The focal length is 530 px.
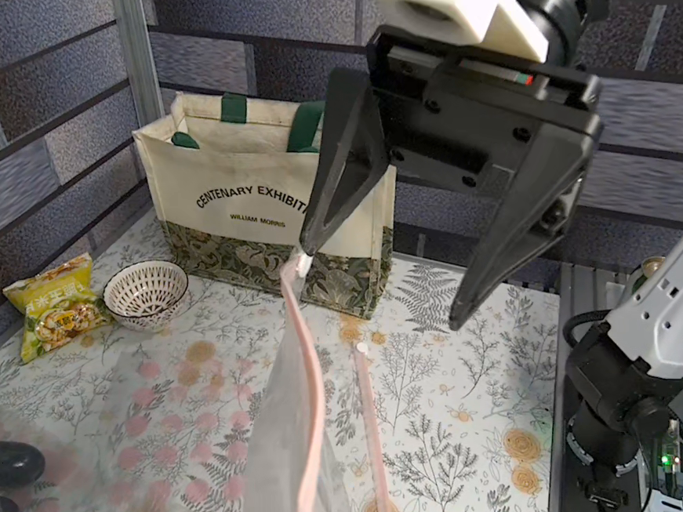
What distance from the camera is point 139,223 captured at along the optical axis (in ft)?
3.009

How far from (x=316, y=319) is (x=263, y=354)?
0.093 metres

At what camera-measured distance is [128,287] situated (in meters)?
0.717

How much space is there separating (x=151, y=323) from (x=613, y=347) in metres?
0.523

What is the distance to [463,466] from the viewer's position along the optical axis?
584 millimetres

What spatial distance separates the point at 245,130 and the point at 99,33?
1.019 feet

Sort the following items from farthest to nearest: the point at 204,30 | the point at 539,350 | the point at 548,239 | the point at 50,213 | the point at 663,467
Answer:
the point at 204,30
the point at 50,213
the point at 539,350
the point at 663,467
the point at 548,239

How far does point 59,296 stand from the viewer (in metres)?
0.687

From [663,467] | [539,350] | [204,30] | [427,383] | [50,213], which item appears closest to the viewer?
[663,467]

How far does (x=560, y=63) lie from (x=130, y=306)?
0.624 meters

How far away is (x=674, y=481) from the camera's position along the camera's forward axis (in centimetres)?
54.9

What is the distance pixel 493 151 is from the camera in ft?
0.809

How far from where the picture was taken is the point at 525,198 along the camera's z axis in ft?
0.707

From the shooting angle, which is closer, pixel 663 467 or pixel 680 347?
pixel 680 347

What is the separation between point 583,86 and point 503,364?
52.4cm

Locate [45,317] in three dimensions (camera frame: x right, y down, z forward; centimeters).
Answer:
(-39.8, 7.7, 66.9)

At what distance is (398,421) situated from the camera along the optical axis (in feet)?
2.048

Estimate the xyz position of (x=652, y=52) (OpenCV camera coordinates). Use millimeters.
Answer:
(366, -228, 676)

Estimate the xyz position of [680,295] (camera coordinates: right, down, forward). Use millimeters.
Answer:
(275, 30, 467)

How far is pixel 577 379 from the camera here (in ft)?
1.798

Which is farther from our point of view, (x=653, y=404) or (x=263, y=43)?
(x=263, y=43)

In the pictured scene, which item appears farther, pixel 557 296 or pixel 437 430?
pixel 557 296

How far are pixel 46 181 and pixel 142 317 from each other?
0.290 m
